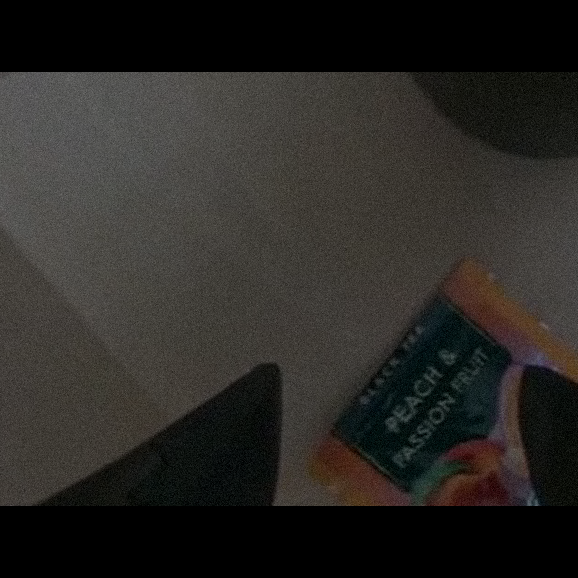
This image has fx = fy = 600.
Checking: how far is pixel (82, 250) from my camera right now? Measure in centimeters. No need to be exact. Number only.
14
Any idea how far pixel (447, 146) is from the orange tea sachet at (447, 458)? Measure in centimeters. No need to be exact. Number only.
8
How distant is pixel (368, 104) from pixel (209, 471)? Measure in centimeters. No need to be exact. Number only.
11
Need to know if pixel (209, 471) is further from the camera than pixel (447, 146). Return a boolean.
false
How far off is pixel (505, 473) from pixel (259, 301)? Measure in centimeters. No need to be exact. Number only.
7
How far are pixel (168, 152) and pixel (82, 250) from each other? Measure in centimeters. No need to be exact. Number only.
3
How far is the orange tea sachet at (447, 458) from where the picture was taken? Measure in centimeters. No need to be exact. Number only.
14
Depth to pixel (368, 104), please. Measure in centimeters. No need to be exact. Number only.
15
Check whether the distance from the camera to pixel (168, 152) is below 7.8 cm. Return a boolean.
false
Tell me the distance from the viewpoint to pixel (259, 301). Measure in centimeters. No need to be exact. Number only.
14
